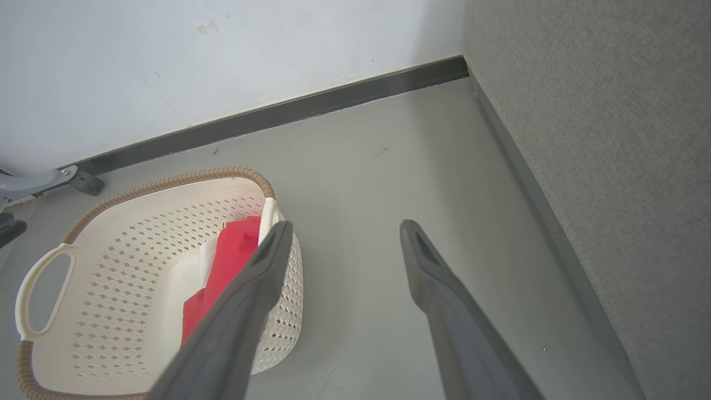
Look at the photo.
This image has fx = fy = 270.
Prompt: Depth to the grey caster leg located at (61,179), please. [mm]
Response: Approx. 557 mm.

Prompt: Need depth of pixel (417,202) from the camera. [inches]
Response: Approx. 16.0 in.

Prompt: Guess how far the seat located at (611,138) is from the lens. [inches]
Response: Approx. 6.6 in.

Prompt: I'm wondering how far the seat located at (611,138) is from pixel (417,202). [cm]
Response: Approx. 25.0 cm.

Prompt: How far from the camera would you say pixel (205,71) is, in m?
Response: Approx. 0.453 m.

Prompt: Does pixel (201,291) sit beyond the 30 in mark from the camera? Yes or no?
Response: No.

